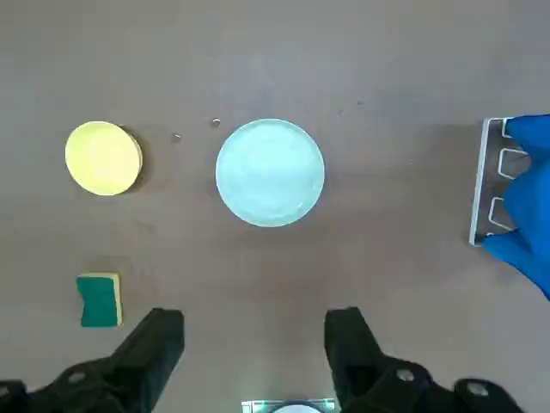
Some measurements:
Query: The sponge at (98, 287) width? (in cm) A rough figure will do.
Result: Somewhere near 7 centimeters.
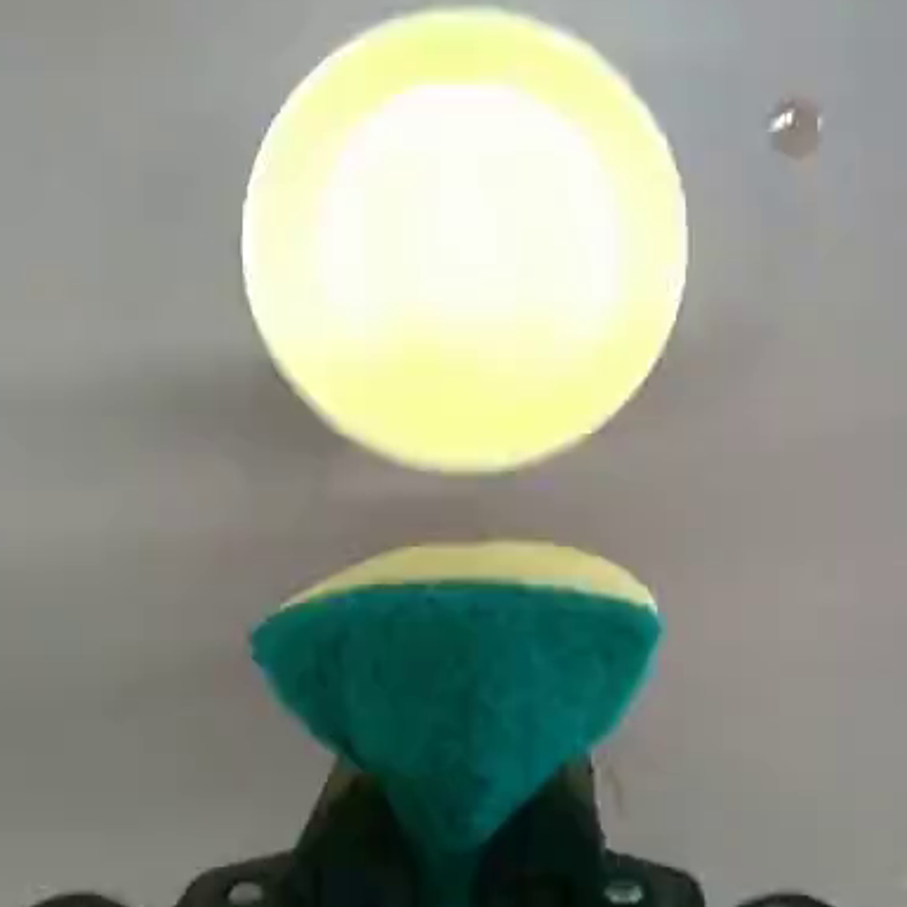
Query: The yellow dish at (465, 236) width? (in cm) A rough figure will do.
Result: Somewhere near 12 centimeters.
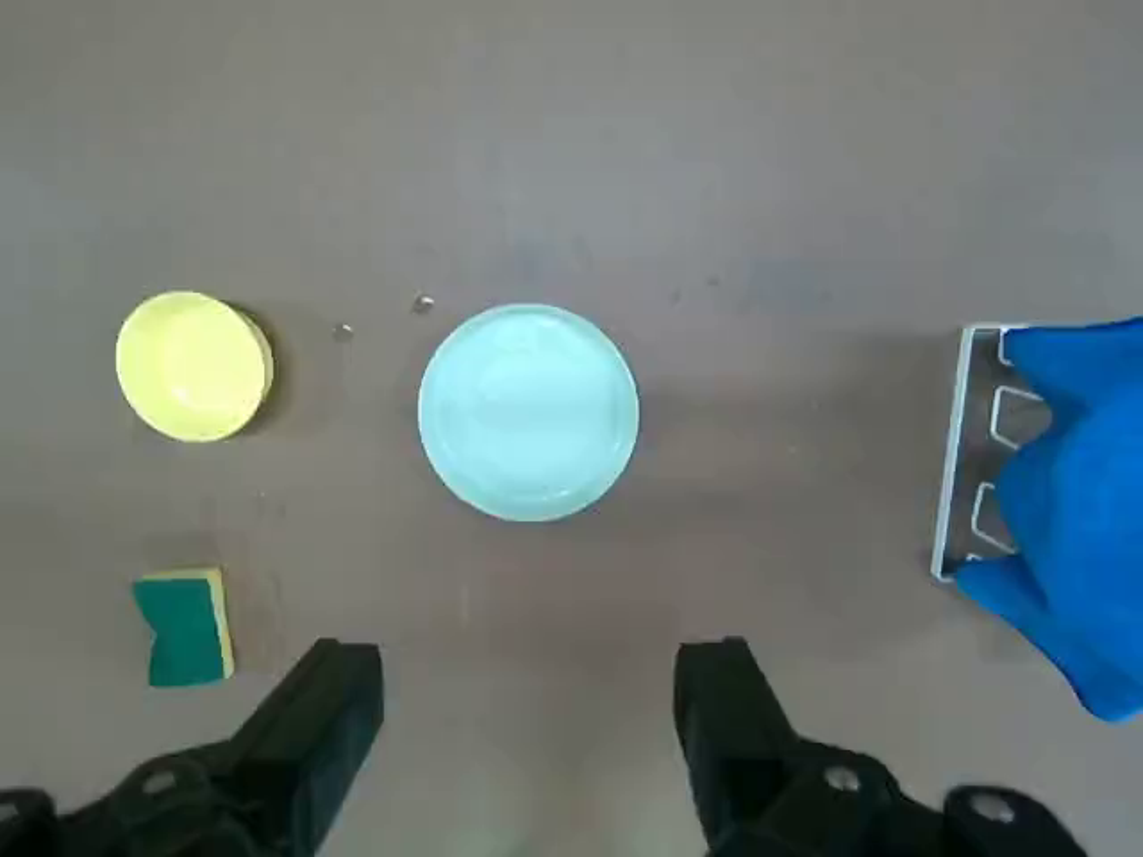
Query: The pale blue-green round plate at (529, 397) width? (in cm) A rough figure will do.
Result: Somewhere near 18 centimeters.
